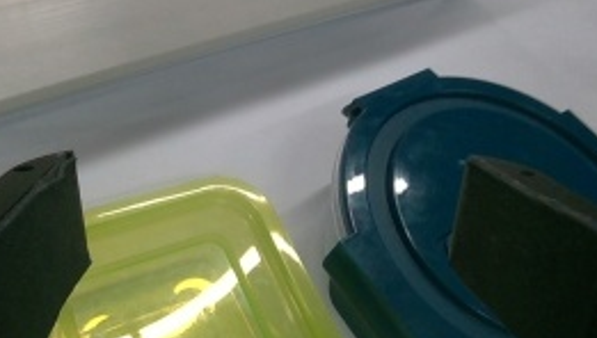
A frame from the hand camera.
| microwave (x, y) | No microwave in view. |
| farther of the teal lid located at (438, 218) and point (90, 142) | Point (90, 142). |
